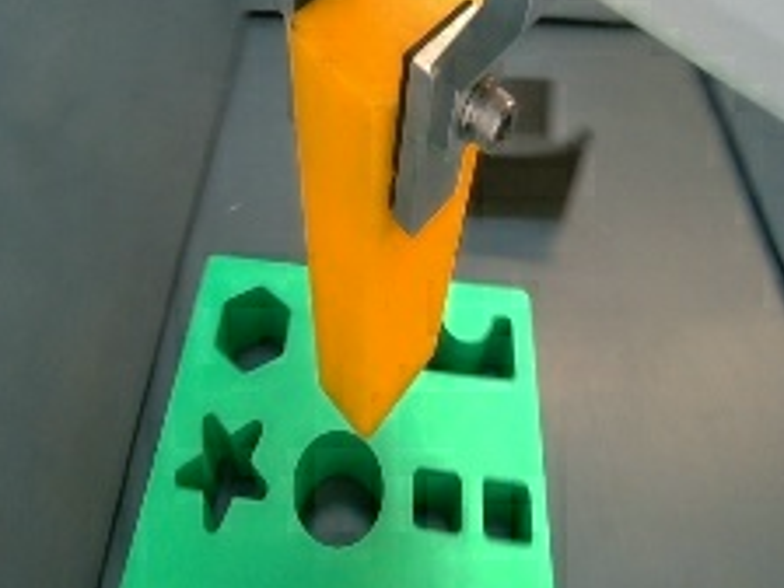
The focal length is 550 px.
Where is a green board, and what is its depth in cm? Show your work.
Pixel: (274, 547)
Edge pixels: (152, 479), (544, 479)
Span in the image = 544 - 152 = 392 px
Actual span ~ 22.8 cm
Distance from the camera = focal length * actual span / span in the image = 550 * 22.8 / 392 = 32.0 cm
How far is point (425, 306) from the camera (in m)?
0.202
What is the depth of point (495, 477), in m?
0.315
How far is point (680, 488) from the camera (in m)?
0.357
